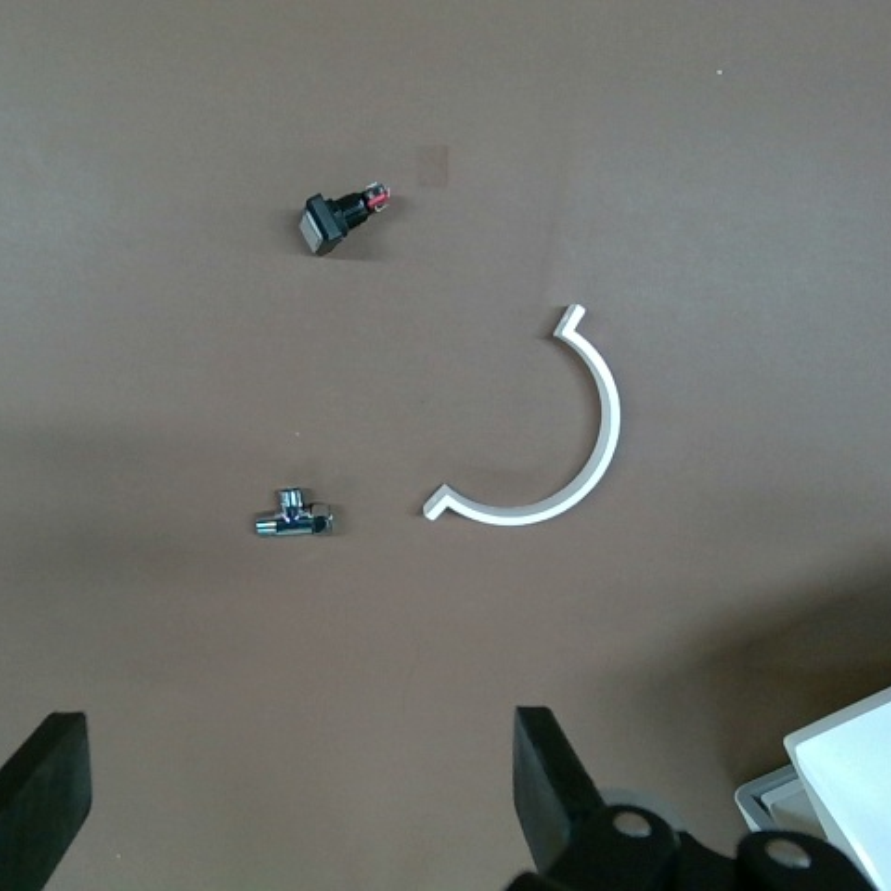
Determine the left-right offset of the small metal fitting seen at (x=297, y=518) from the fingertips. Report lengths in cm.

Left 3.2cm.

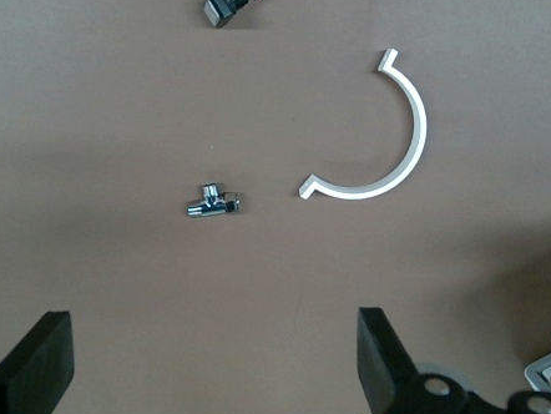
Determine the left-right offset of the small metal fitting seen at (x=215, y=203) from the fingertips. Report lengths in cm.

Left 2.9cm.

